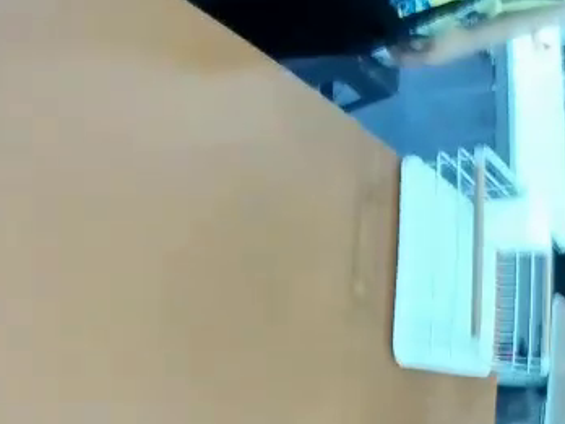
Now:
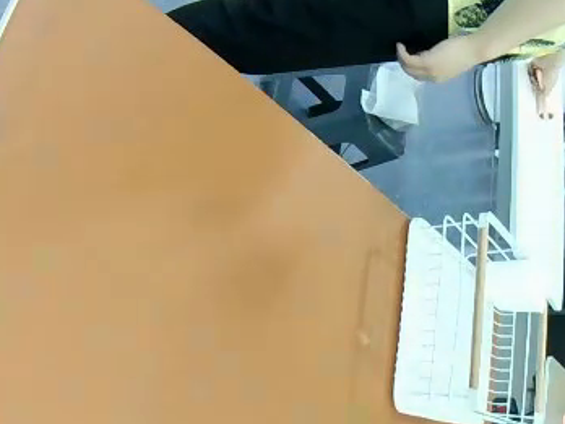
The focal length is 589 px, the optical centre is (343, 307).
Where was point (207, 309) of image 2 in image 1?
[185, 271]
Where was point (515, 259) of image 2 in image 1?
[516, 195]
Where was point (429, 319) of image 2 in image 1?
[429, 264]
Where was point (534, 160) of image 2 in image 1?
[534, 93]
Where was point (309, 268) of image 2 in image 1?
[296, 219]
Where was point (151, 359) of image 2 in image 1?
[127, 330]
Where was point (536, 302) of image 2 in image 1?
[540, 243]
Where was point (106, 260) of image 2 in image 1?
[70, 229]
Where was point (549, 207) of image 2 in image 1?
[551, 141]
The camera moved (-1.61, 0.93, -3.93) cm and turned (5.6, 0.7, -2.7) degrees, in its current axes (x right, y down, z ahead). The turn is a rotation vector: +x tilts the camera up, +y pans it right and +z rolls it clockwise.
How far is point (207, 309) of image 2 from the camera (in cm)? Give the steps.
In image 1: (185, 271)
Lens distortion: small
With the camera's turn undone = (185, 271) rotated by (-5.6, -0.7, 2.7) degrees = (178, 321)
Parallax in x = 178 - 207 = -29 px
Pixels from centre = 178 - 343 = -165 px
Depth = (focal length · move right - pixels from centre · move ahead) / parallax = (589 · (-1.61) - (-165) · (-3.93)) / (-29) = (-948.29 - 648.45) / (-29) = -1596.74 / (-29) = 55.1 cm
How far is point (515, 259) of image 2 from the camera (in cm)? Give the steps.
In image 1: (516, 195)
Lens distortion: too large to triangulate
Depth ≈ 107.9 cm
